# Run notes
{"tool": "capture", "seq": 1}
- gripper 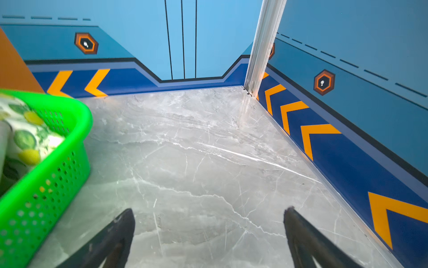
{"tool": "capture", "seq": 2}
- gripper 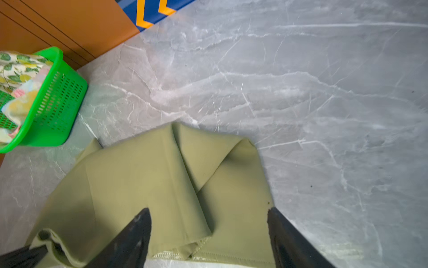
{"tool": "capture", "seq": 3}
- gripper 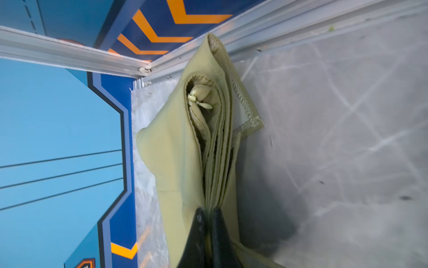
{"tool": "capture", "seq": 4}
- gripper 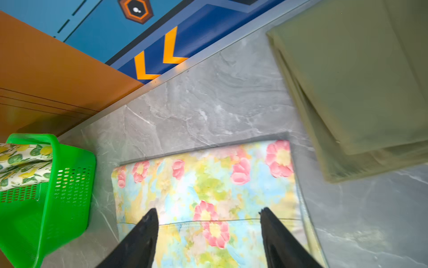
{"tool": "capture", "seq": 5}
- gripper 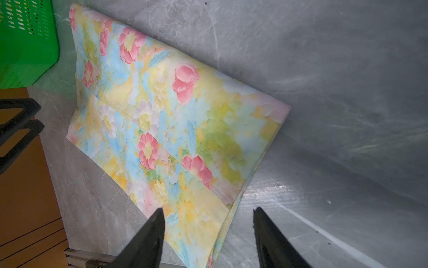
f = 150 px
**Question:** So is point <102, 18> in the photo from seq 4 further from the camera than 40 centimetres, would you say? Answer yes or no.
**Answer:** no

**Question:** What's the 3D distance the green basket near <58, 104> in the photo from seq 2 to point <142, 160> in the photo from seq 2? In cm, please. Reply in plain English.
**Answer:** The straight-line distance between the green basket near <58, 104> in the photo from seq 2 and point <142, 160> in the photo from seq 2 is 31.7 centimetres.

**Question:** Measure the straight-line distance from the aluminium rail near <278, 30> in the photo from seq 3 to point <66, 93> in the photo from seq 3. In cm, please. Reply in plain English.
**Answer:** The vector from the aluminium rail near <278, 30> in the photo from seq 3 to point <66, 93> in the photo from seq 3 has a length of 40.9 centimetres.

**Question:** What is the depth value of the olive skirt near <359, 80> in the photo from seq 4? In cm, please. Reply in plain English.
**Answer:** Looking through the camera, the olive skirt near <359, 80> in the photo from seq 4 is about 16.6 centimetres away.

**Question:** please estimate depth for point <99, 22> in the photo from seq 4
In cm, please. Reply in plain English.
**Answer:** The camera's distance to point <99, 22> in the photo from seq 4 comes out to 23.0 centimetres.

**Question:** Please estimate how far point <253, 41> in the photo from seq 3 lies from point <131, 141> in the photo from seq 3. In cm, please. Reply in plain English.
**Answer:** Taking depth into account, point <253, 41> in the photo from seq 3 and point <131, 141> in the photo from seq 3 are 39.0 centimetres apart.

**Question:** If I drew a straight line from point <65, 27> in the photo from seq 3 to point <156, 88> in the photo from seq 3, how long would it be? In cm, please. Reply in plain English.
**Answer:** Point <65, 27> in the photo from seq 3 and point <156, 88> in the photo from seq 3 are 15.5 centimetres apart.

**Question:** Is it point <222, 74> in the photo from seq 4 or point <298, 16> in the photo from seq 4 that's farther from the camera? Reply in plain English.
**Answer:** Comparing how far point <222, 74> in the photo from seq 4 and point <298, 16> in the photo from seq 4 are from the camera, the farther is point <222, 74> in the photo from seq 4.

